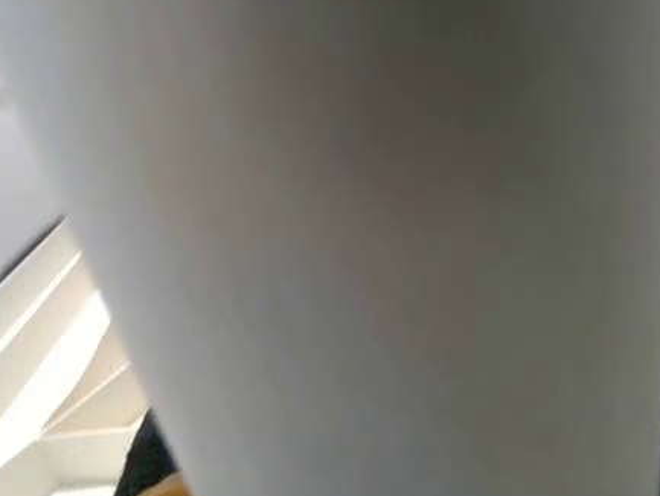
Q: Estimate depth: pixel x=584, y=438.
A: It's about 6.2 cm away.
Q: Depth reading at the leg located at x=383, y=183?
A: 4.9 cm or so.
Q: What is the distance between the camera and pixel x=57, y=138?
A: 5.5 cm from the camera.
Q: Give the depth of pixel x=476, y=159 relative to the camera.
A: Close to 4.8 cm.
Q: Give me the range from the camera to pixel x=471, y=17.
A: Looks like 4.5 cm.
